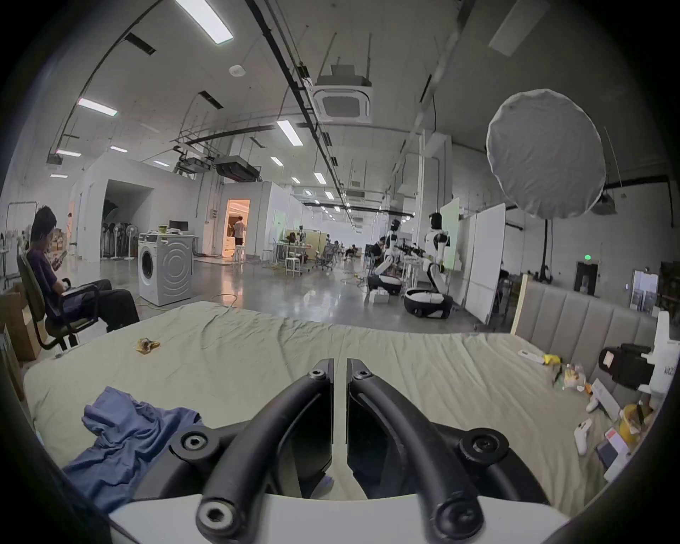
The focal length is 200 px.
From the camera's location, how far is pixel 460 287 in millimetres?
3485

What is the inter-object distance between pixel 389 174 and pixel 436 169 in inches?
87.27

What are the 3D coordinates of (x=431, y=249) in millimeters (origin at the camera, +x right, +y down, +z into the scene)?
(1330, -336, 2739)

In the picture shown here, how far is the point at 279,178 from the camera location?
721.4 centimetres

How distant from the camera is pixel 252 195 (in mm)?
6586

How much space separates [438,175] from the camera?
5.357 metres

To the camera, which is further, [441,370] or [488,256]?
[488,256]

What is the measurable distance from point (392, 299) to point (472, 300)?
1.453 meters

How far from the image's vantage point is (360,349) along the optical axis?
76.8 cm

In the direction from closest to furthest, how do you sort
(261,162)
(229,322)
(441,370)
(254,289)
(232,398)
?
(232,398)
(441,370)
(229,322)
(254,289)
(261,162)

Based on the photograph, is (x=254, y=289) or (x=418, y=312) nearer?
(x=418, y=312)

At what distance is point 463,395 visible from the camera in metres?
0.471

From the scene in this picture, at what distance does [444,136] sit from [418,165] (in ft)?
9.527

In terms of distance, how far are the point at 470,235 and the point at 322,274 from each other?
12.466ft

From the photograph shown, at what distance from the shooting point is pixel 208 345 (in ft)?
1.977

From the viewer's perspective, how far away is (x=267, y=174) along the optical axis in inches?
270.26

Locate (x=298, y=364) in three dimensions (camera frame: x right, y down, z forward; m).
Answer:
(-0.137, 0.301, 0.610)

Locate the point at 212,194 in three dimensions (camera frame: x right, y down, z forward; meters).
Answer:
(-4.683, -2.866, 6.109)

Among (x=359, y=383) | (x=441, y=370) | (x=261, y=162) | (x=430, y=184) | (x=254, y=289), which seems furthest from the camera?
(x=261, y=162)

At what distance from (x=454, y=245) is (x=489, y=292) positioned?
53.26 inches

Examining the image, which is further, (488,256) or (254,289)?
(254,289)

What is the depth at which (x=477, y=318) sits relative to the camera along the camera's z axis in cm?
261.9

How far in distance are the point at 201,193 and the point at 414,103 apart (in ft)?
24.364
